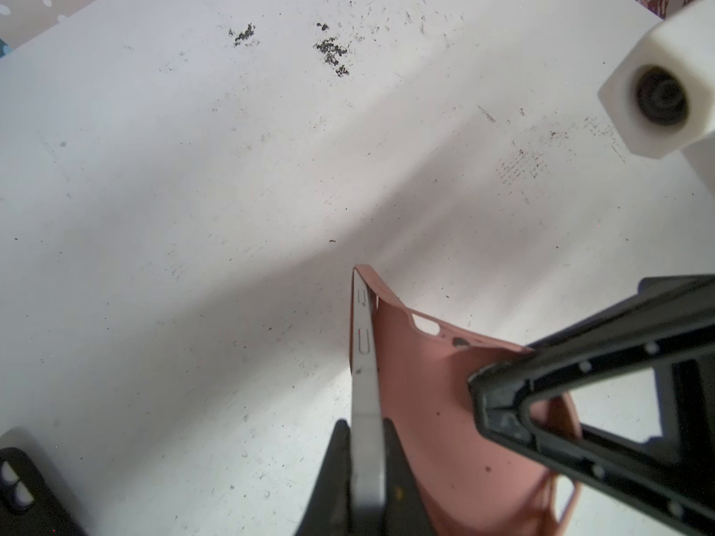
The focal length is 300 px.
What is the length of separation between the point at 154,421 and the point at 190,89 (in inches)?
10.71

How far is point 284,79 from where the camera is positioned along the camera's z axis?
29.0 centimetres

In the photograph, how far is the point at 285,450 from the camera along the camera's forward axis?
0.22 metres

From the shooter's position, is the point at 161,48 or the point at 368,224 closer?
the point at 368,224

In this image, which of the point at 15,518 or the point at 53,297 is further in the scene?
the point at 53,297

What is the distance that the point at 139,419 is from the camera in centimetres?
22.2

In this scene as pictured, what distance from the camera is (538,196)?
0.26m

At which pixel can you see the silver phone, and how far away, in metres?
(365, 371), 0.094 metres

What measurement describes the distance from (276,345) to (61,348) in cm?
16.3

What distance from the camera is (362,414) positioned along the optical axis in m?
0.08

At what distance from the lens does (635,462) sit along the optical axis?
0.268ft

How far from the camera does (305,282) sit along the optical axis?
0.800ft

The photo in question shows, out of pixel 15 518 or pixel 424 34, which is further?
pixel 424 34

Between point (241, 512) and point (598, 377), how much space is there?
0.753 feet

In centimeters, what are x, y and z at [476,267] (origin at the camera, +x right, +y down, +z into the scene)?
(9.8, -0.1, 24.5)

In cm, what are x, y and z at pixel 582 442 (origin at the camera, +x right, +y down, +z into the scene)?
(6.3, 4.6, 8.5)

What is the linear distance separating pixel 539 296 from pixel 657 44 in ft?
0.61

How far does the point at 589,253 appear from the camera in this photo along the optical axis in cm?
24.7
